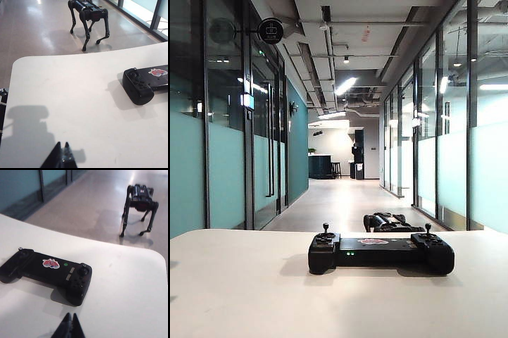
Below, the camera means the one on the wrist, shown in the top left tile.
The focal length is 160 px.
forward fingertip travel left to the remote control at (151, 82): 30 cm
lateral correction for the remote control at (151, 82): right
